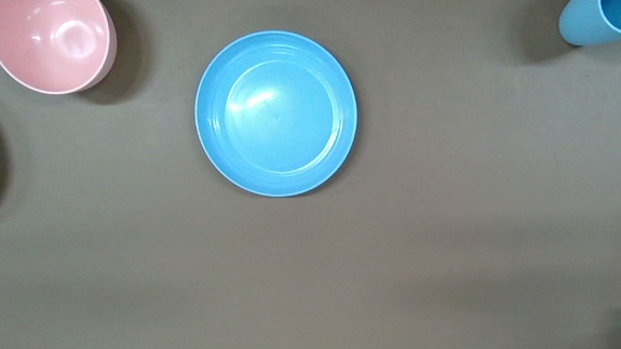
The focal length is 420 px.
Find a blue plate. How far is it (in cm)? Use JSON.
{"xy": [274, 108], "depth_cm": 52.7}
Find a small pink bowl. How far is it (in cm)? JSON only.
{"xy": [58, 43], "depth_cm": 50.5}
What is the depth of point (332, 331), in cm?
58.7
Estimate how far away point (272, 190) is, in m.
0.534
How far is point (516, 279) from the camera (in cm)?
57.5
